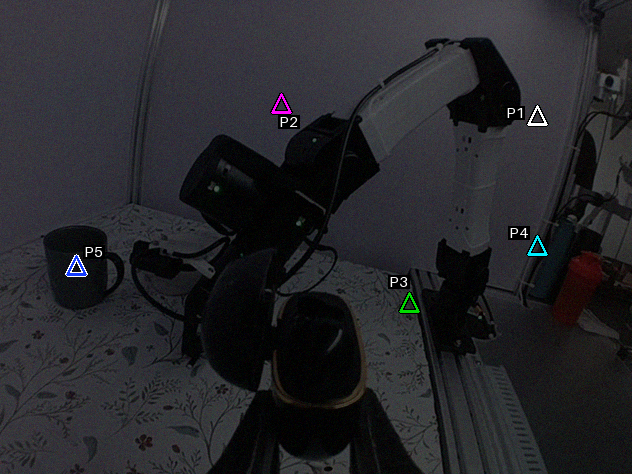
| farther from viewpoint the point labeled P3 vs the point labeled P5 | point labeled P3 |
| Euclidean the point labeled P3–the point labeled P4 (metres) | 0.370 |
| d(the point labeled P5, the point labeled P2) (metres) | 0.532 |
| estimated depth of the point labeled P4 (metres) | 0.671 |
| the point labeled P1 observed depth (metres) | 0.602 |
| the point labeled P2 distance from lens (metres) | 0.700 |
